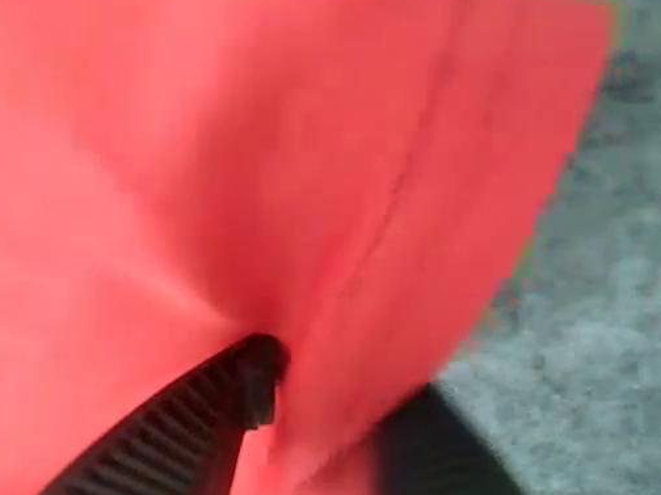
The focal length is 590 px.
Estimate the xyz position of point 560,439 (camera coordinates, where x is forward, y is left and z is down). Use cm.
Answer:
(14.0, -5.4, 4.5)

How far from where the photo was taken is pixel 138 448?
9.2 centimetres

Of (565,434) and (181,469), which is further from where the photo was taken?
(565,434)

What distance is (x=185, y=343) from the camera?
0.138 metres

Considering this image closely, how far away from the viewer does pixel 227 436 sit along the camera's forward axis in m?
0.104

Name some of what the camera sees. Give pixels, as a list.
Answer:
- red shirt (146, 139)

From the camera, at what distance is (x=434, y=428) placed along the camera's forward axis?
0.102 meters

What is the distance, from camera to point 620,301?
0.393 feet

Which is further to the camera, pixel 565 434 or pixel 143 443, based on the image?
pixel 565 434

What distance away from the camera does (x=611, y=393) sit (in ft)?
0.434

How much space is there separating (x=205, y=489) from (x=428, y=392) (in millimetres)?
47

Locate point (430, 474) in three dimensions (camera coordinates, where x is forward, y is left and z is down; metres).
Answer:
(0.090, -0.015, 0.035)

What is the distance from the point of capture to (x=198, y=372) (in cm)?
11.6

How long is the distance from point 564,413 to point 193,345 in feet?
0.285

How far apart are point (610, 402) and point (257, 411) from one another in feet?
0.258

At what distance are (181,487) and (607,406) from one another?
0.318 feet

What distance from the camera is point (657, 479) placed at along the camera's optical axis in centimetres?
14.7
